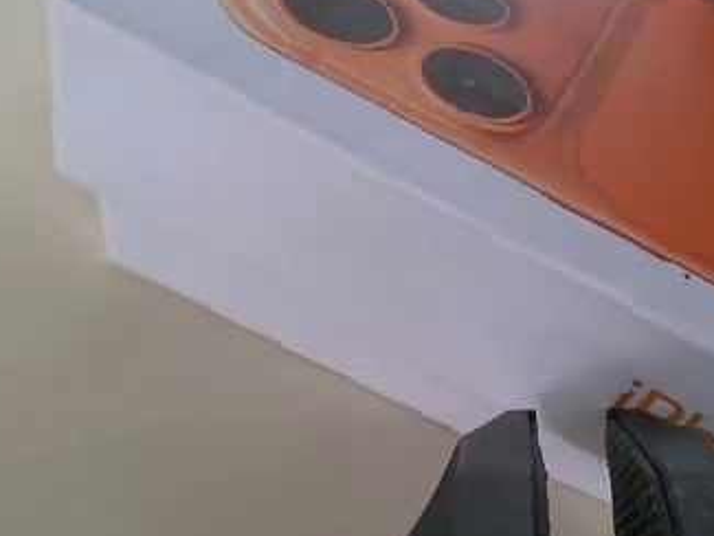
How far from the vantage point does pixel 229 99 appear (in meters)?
0.10

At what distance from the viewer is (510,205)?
93 millimetres

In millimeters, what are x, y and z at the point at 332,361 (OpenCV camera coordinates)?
(-3, 13, 119)

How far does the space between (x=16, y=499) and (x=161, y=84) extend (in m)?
0.05

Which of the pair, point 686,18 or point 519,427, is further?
point 686,18

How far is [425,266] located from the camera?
98mm

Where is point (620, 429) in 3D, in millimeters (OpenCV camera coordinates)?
(28, 17, 89)

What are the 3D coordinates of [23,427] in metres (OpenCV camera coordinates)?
(-0.041, 0.020, 0.113)

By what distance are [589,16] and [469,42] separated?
25 mm

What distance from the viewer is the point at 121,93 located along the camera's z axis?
10.4 cm

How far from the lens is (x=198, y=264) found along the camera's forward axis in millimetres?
119

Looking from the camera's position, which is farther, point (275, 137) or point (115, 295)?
point (115, 295)

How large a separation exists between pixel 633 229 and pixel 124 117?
2.35 inches

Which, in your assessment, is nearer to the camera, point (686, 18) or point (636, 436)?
point (636, 436)

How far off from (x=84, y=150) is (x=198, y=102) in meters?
0.02

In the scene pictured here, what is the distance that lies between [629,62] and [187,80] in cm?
6.1

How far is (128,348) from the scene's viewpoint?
12.2 cm

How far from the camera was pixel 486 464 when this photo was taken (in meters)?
0.08

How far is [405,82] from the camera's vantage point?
4.10 inches

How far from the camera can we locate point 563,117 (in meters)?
0.11
